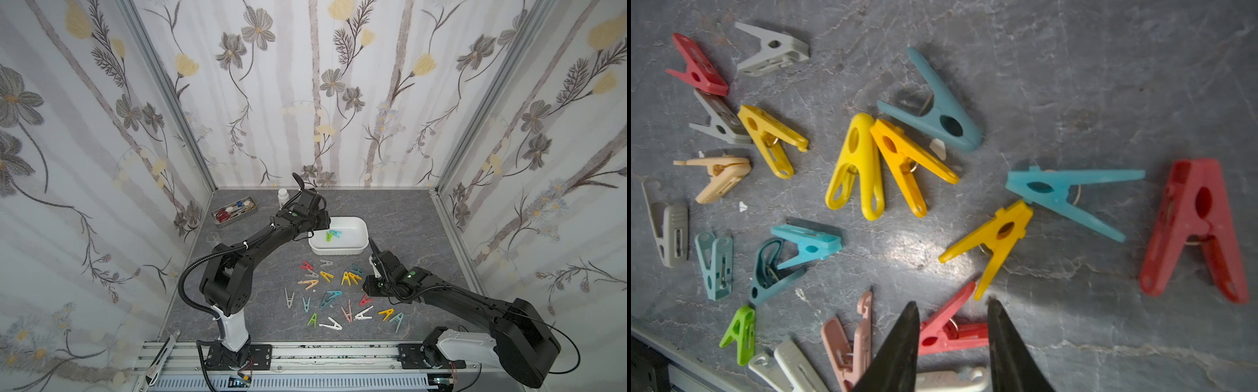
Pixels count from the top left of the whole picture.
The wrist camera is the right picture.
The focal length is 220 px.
If I want the fingers aimed exactly at the red clothespin at (949,333), how do I shift them without going forward?
(A) left: 0.0 cm / up: 3.9 cm
(B) left: 0.0 cm / down: 3.9 cm
Answer:
B
